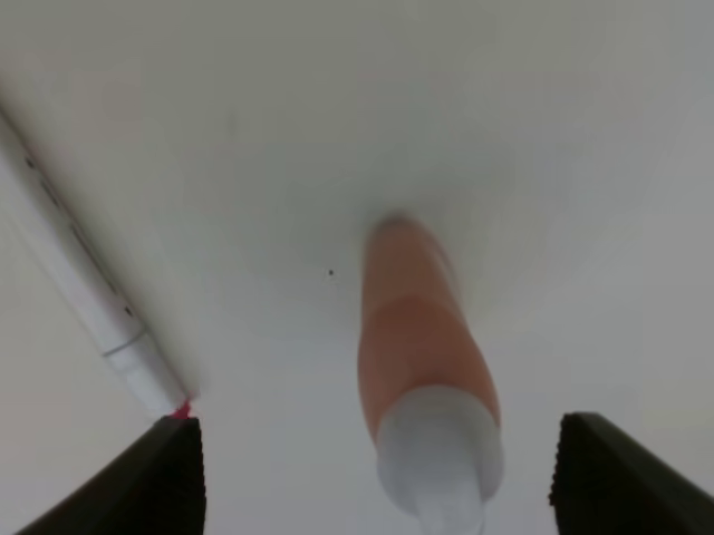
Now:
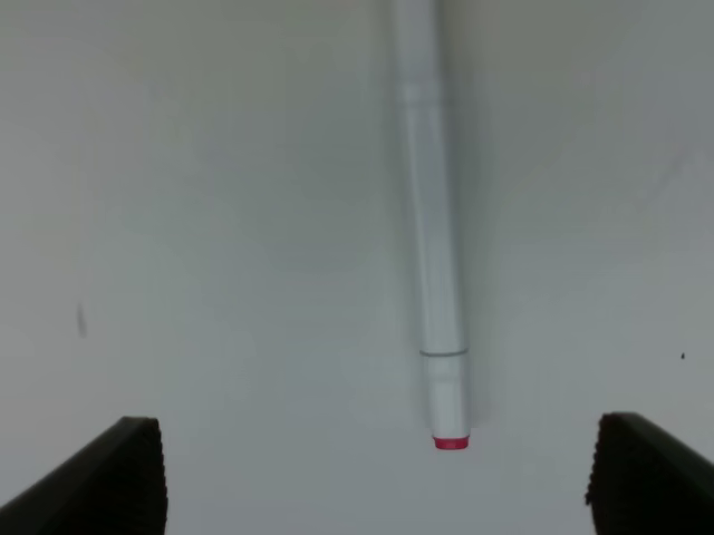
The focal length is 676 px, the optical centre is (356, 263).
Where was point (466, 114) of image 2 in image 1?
[26, 144]
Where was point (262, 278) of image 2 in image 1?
out of view
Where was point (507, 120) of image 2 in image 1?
[60, 136]
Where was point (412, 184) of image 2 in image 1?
[14, 218]
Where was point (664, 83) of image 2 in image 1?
[162, 55]
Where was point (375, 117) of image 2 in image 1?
out of view
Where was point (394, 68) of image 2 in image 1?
out of view
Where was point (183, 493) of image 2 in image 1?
out of view
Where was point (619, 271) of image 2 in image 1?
[223, 220]
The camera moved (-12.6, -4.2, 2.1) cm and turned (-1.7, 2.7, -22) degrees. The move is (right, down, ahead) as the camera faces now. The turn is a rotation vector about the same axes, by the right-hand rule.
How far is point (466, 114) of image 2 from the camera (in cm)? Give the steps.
In image 1: (26, 144)
Lens distortion: small
With the camera's turn undone = (26, 144) rotated by (1.7, -2.7, 22) degrees = (59, -4)
Shift in x = 59 - 466 = -407 px
Pixels from centre = 59 - 356 = -297 px
Depth = (focal length * move right - pixels from centre * move ahead) / shift = (676 * (-12.6) - (-297) * 2.1) / (-407) = (-8517.6 - (-623.7)) / (-407) = -7893.9 / (-407) = 19.4 cm
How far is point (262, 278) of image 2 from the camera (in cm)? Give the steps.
In image 1: out of view, so can't triangulate
Depth by eye ~ 21.3 cm
